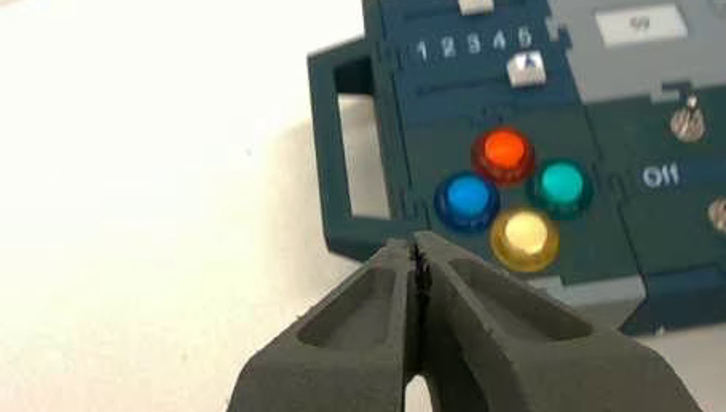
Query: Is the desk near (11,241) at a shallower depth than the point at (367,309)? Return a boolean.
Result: False
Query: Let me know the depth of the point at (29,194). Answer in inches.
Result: The point at (29,194) sits about 18.5 inches away.
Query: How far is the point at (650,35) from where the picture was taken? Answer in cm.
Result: The camera is 39.1 centimeters from the point at (650,35).
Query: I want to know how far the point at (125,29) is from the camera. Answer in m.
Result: 0.528 meters from the camera.
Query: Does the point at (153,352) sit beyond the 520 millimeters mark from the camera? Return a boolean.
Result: False
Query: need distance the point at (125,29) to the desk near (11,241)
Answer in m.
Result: roughly 0.182 meters
